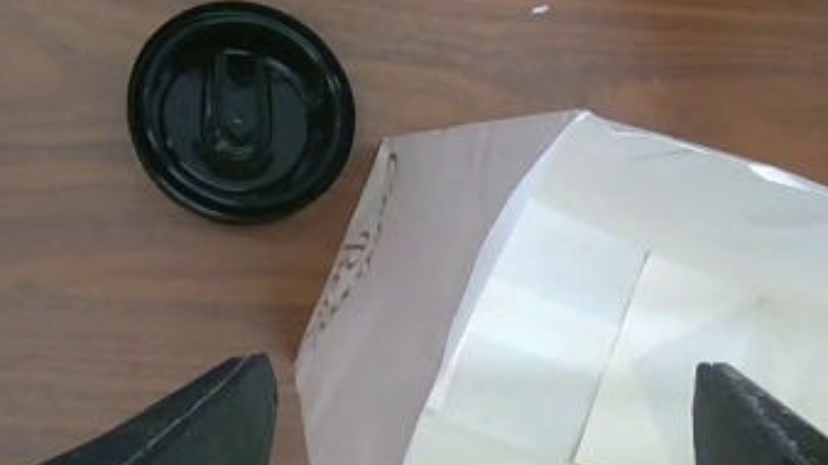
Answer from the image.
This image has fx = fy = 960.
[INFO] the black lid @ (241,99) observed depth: 0.396 m
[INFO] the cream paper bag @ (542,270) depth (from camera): 0.456 m
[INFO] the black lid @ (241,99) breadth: 0.088 m
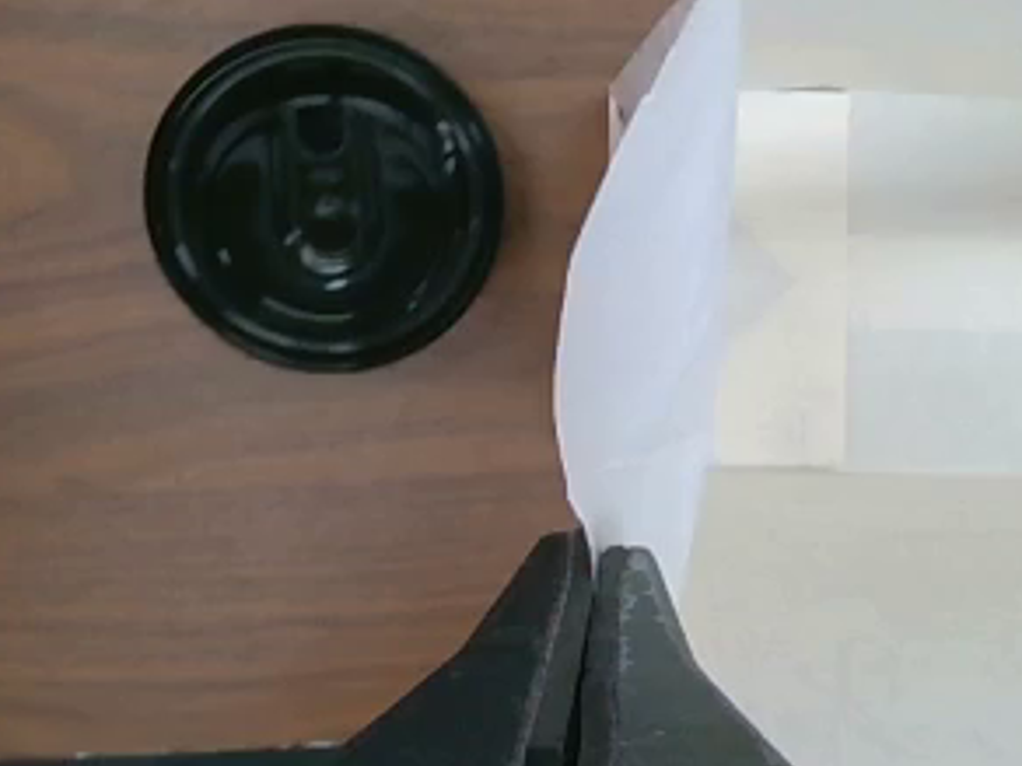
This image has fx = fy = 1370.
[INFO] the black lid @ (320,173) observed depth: 0.362 m
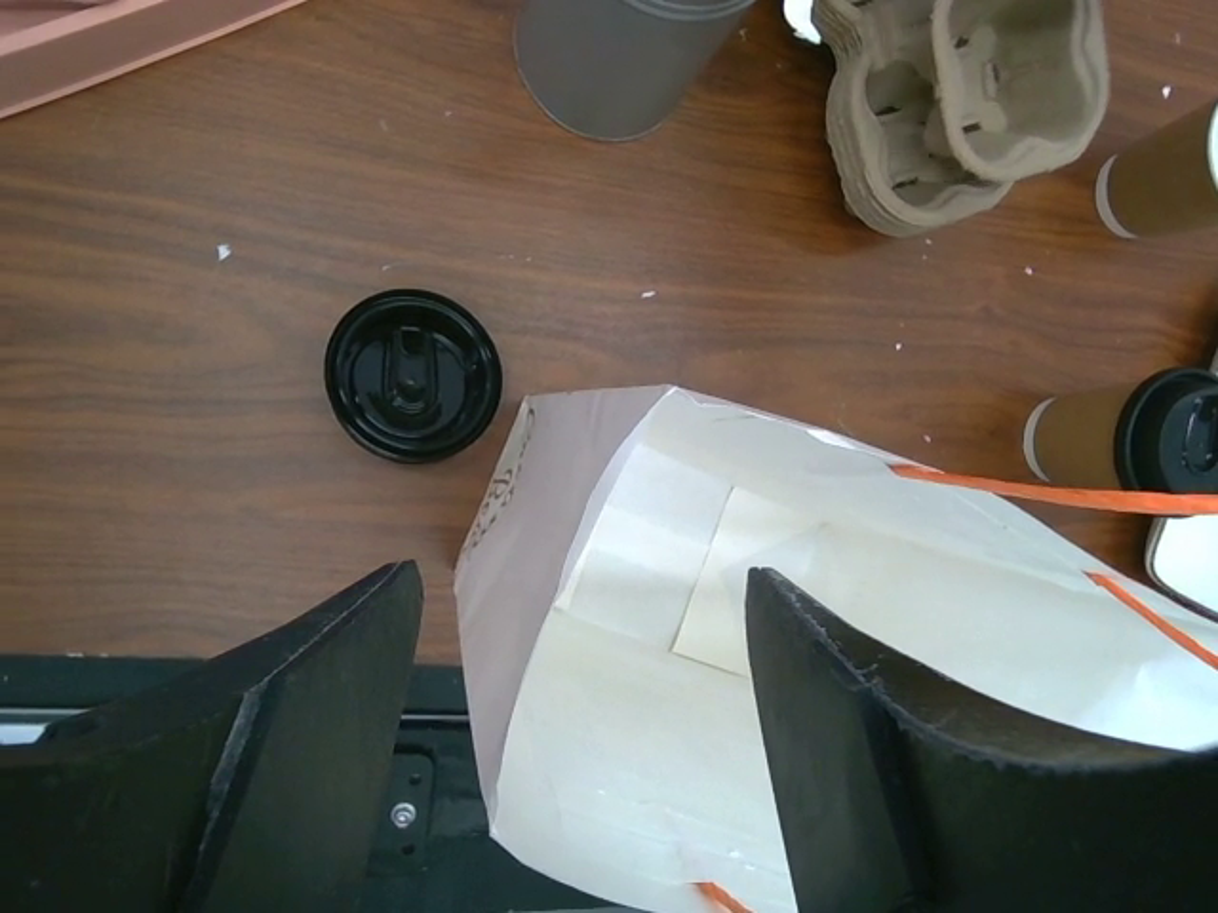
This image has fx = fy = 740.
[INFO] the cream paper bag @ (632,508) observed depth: 0.447 m
